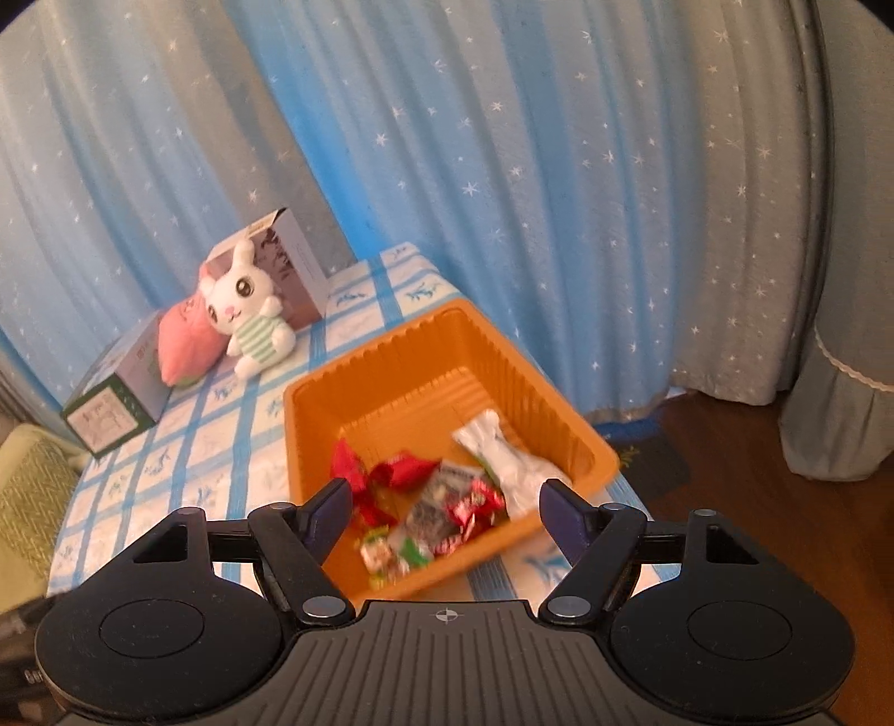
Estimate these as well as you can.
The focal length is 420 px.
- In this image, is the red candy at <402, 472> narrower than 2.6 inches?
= Yes.
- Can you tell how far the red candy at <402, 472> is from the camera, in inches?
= 13.3
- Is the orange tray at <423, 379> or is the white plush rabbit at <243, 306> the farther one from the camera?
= white plush rabbit
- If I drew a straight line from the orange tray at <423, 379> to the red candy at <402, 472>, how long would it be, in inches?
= 5.7
